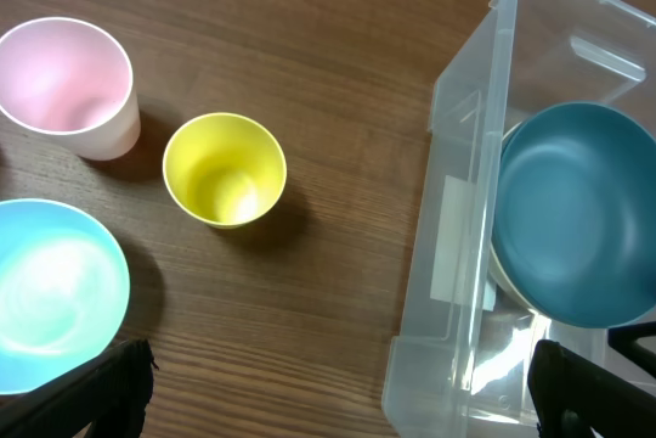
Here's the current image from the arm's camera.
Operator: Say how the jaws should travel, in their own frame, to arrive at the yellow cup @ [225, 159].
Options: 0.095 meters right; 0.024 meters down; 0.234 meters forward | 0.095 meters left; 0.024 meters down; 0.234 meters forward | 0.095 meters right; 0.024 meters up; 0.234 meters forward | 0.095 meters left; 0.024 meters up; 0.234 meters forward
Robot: 0.095 meters left; 0.024 meters down; 0.234 meters forward
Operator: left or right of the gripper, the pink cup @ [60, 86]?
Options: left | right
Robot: left
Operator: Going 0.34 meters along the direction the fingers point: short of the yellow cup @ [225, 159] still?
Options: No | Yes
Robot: No
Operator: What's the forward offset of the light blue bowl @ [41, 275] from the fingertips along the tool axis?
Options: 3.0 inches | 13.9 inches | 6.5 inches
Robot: 6.5 inches
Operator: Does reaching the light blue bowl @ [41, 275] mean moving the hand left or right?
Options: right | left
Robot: left
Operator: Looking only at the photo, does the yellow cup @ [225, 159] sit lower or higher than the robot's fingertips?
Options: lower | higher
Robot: higher
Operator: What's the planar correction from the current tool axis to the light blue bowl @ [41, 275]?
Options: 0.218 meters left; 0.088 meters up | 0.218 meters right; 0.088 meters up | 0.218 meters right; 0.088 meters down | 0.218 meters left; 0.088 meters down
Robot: 0.218 meters left; 0.088 meters down
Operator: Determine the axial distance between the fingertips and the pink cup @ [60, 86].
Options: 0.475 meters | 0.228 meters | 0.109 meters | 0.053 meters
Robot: 0.228 meters
